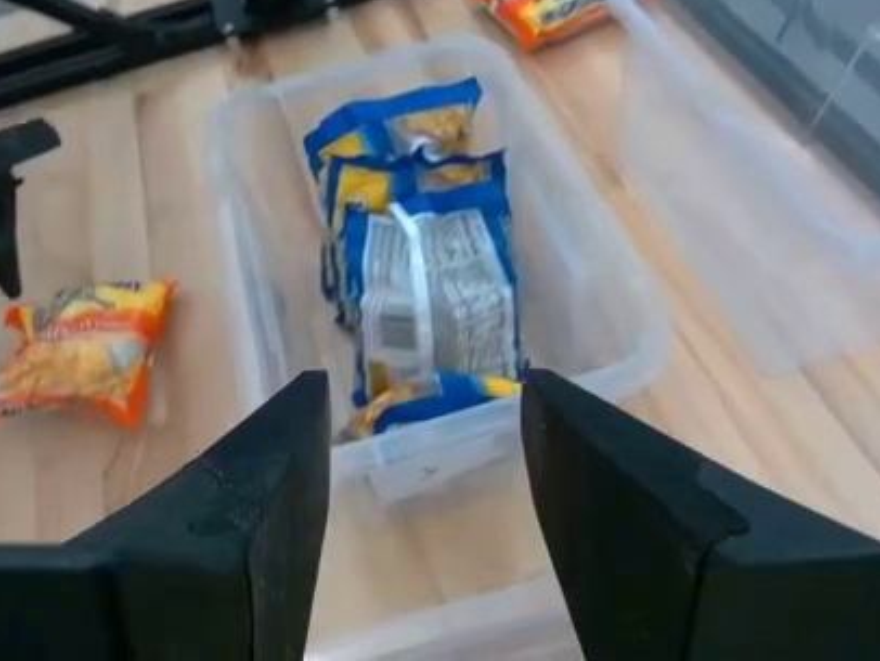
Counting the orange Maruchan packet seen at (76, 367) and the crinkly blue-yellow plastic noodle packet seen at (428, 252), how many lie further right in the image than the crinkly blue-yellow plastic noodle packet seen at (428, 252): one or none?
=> None.
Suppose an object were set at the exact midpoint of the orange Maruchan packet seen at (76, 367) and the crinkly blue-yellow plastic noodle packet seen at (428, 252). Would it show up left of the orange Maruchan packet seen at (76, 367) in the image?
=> No.
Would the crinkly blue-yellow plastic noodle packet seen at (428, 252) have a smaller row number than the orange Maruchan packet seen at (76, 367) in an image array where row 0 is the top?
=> Yes.
